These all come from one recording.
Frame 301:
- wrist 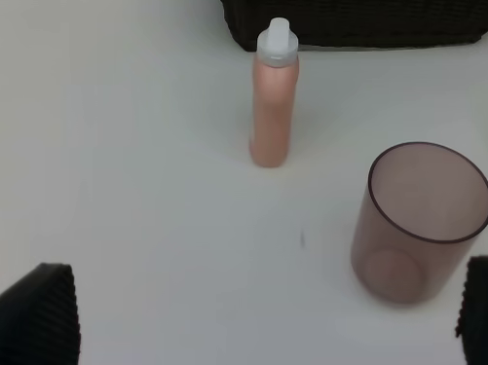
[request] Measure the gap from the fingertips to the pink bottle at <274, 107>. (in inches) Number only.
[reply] 11.8
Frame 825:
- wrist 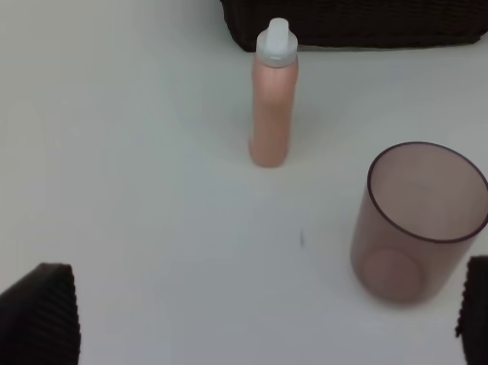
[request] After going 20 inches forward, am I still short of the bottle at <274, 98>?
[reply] no
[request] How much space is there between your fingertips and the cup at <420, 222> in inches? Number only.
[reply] 11.8
